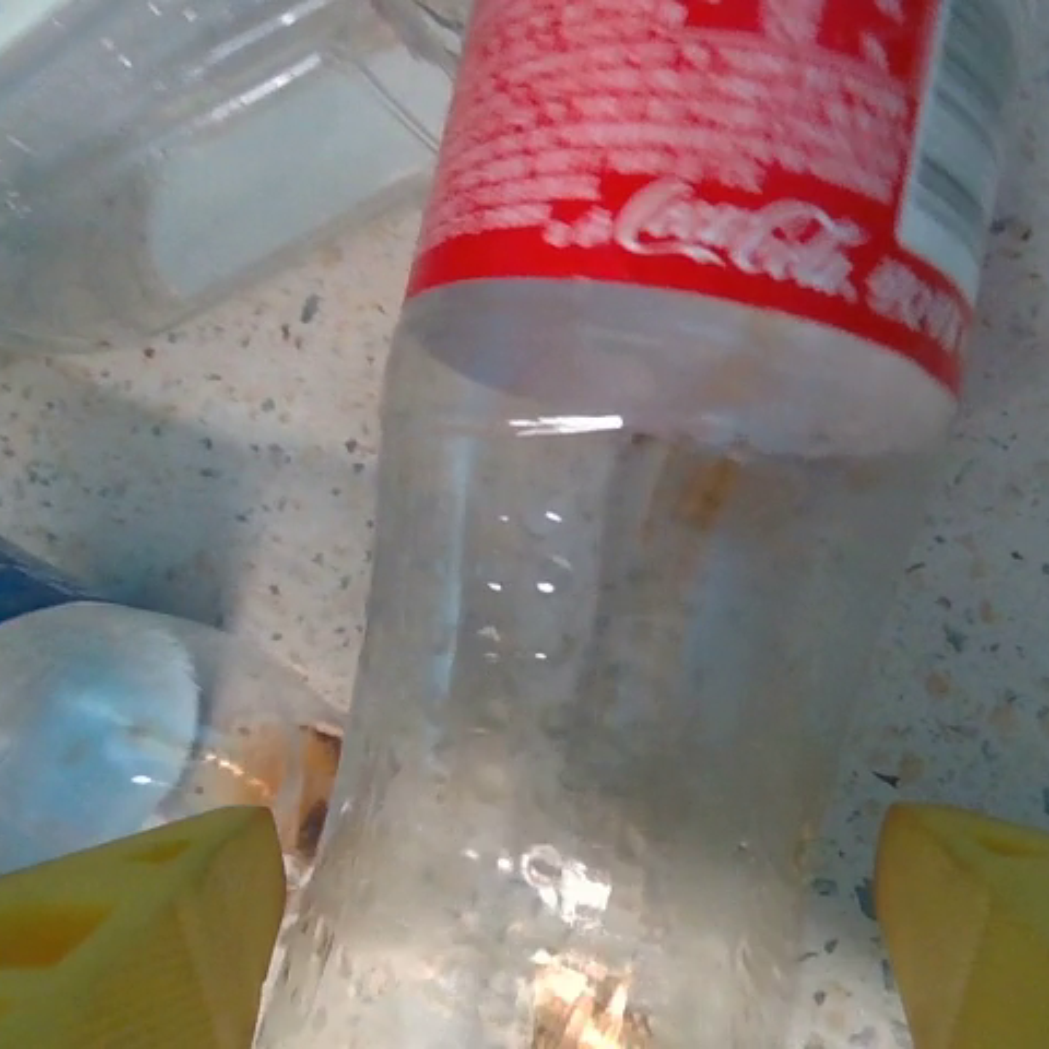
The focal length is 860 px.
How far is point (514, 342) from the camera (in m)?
0.078
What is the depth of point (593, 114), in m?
0.073
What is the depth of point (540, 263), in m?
0.074
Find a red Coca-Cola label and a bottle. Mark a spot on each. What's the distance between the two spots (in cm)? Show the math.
Red Coca-Cola label: pixel (772, 154), depth ≈ 7.0 cm
Bottle: pixel (676, 366), depth ≈ 7.5 cm
Offset in the image plane ≈ 1.8 cm
Depth offset = 7.5 - 7.0 = 0.5 cm
Total distance = √(offset in the image plane² + depth offset²) = √(1.8² + 0.5²) = 1.9 cm
